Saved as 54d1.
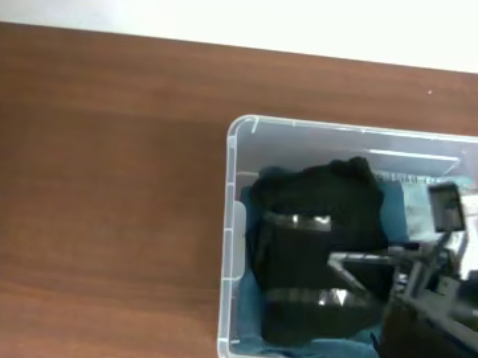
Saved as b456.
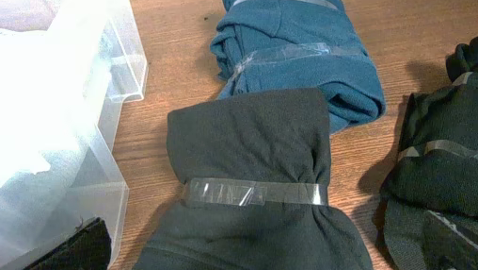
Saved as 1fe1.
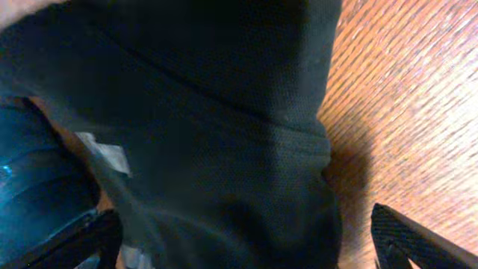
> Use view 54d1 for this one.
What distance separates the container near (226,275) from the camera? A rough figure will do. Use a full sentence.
The camera depth at the container near (226,275) is 43 centimeters.
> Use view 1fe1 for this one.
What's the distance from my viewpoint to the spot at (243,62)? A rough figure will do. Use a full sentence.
The camera depth at the spot at (243,62) is 7 centimeters.
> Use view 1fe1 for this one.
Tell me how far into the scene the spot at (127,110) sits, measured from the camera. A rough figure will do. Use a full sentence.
The spot at (127,110) is at a depth of 8 centimeters.
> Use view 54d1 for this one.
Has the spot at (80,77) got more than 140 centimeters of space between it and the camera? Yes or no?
no
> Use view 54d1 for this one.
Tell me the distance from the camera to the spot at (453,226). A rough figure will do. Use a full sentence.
The spot at (453,226) has a depth from the camera of 39 centimeters.
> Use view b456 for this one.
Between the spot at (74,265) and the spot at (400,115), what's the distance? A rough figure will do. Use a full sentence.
Taking depth into account, the spot at (74,265) and the spot at (400,115) are 28 centimeters apart.
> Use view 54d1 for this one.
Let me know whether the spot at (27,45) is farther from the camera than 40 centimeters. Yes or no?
yes
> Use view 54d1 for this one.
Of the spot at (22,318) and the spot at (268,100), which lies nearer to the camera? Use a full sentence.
Checking the spot at (22,318) against the spot at (268,100), the one with less depth is the spot at (22,318).
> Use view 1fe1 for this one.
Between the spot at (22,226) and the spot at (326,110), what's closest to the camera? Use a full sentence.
Of the two, the spot at (22,226) and the spot at (326,110), the one nearest the camera is the spot at (326,110).
